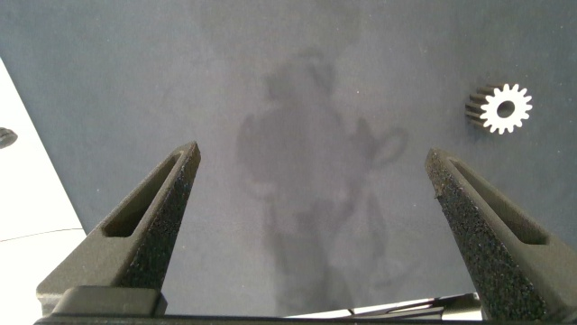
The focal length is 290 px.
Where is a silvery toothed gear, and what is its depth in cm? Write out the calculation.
Position in the image: (498, 107)
Opposite edges: (498, 85), (498, 129)
Apparent size = 129 − 85 = 44 px
True size ≈ 3.8 cm
Distance from the camera = focal length × true size / apparent size = 290 × 3.8 / 44 = 25.0 cm
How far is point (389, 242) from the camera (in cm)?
32.1
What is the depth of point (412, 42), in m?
0.258
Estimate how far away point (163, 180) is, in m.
0.100
